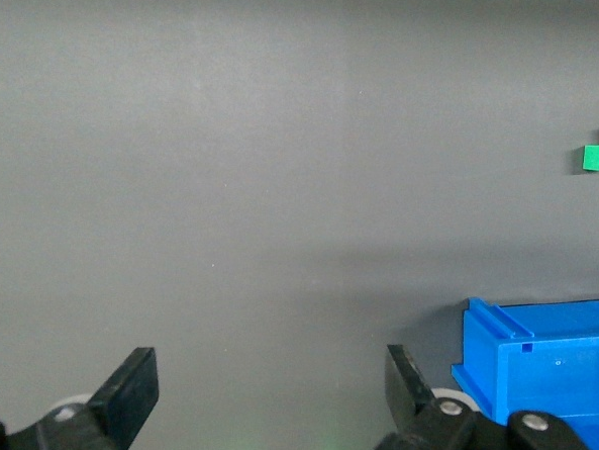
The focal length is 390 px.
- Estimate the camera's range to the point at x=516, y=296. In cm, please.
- 62.8 cm
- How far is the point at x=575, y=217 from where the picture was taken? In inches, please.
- 23.9 in
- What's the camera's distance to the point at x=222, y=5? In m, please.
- 0.545 m
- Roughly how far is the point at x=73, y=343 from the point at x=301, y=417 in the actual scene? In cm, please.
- 39.6 cm
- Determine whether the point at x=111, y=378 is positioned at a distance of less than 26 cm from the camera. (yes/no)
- yes
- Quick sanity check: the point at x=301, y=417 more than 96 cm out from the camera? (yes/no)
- no
